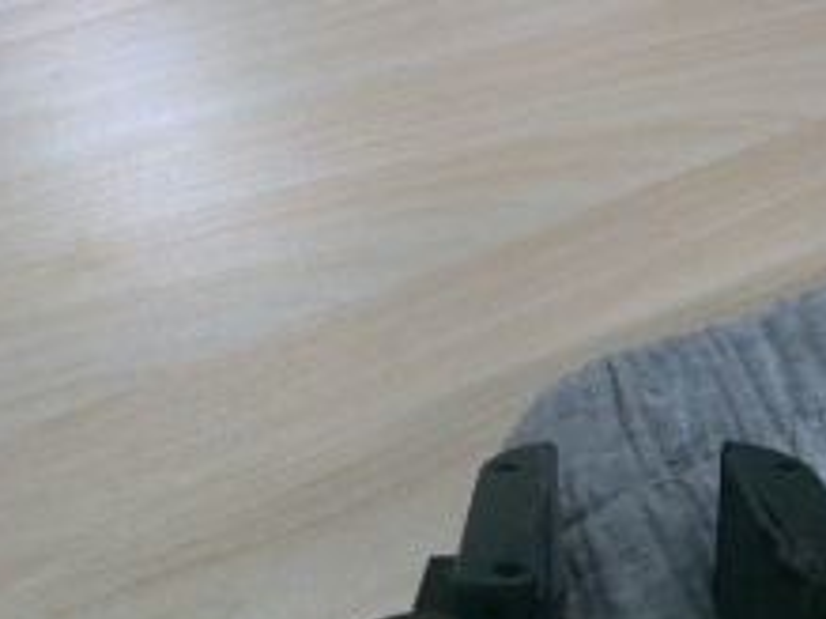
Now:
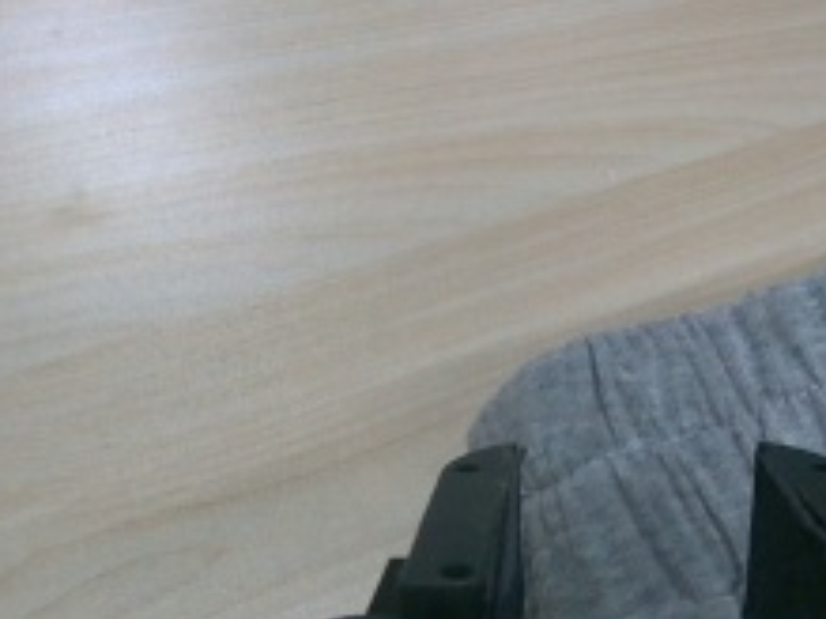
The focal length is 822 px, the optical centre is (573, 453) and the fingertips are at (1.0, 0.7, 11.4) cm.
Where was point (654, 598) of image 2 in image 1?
out of view
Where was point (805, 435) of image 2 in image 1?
out of view
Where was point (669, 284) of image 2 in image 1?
[693, 296]
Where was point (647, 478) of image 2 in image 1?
[678, 511]
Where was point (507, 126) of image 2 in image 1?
[516, 137]
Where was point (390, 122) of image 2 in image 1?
[396, 142]
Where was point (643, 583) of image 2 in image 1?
out of view
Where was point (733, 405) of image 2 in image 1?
[764, 427]
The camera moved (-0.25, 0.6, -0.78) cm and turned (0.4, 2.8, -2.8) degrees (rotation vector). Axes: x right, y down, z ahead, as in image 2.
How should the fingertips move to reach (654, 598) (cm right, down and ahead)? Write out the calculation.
In image 1: out of view, so can't triangulate
Depth ≈ 10.6 cm
Right of the camera = (x − centre x) × depth / focal length = (654 − 573) × 10.6 / 822 = 1.0 cm
Down from the camera = (y − centre y) × depth / focal length = (598 − 453) × 10.6 / 822 = 1.9 cm
From the fingertips = (right, down, depth) − fingertips = (1.0, 1.9, 10.6) − (1.0, 0.7, 11.4) = (0.0, 1.2, -0.8) cm
Between the fingers? yes
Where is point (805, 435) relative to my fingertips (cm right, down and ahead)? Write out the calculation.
In image 1: out of view, so can't triangulate
Depth ≈ 12.4 cm
Right of the camera = (x − centre x) × depth / focal length = (805 − 573) × 12.4 / 822 = 3.5 cm
Down from the camera = (y − centre y) × depth / focal length = (435 − 453) × 12.4 / 822 = -0.3 cm
From the fingertips = (right, down, depth) − fingertips = (3.5, -0.3, 12.4) − (1.0, 0.7, 11.4) = (2.5, -1.0, 1.0) cm
Between the fingers? maybe
